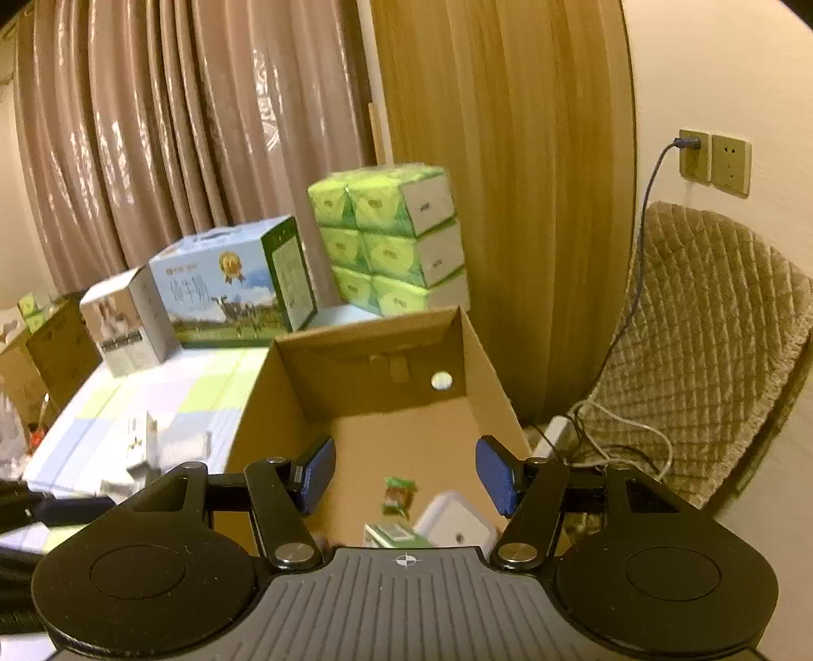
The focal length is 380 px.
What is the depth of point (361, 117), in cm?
121.6
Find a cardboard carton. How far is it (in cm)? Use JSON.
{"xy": [122, 308], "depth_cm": 57.0}
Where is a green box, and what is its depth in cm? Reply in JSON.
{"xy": [396, 297], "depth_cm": 61.3}
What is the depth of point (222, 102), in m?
1.117
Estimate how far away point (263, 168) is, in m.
1.285
